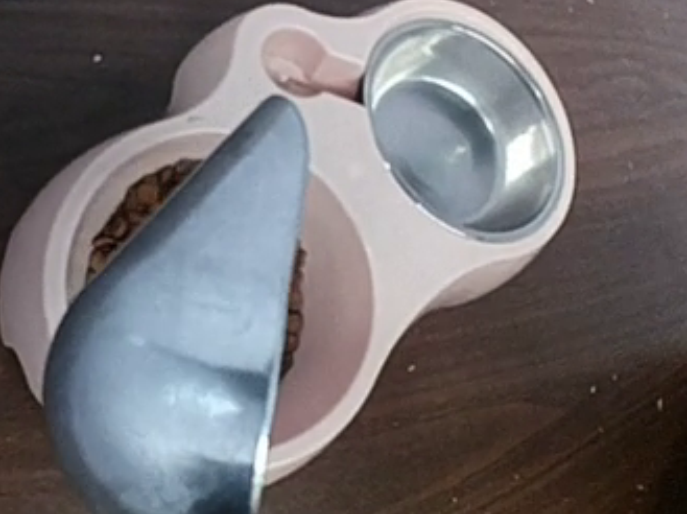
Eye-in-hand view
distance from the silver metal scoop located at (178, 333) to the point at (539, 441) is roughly 32.1 cm
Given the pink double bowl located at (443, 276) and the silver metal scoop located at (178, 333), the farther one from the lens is the pink double bowl.
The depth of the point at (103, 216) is 25.5 cm.
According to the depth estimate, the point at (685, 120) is 51.8 cm from the camera.
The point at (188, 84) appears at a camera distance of 29.8 cm.
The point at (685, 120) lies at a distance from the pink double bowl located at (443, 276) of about 34.0 cm.
